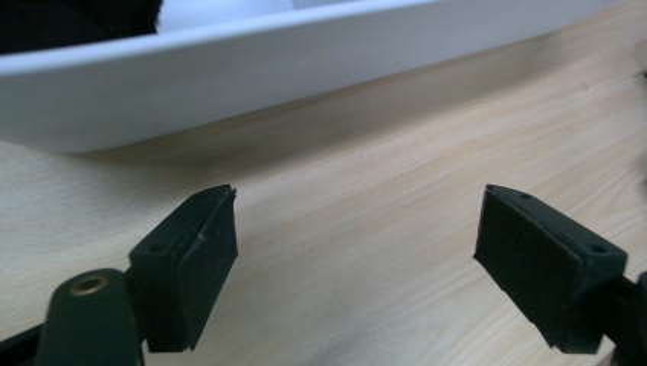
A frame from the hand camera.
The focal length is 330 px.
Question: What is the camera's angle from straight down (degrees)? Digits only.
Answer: 21

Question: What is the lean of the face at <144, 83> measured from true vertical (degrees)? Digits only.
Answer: 5

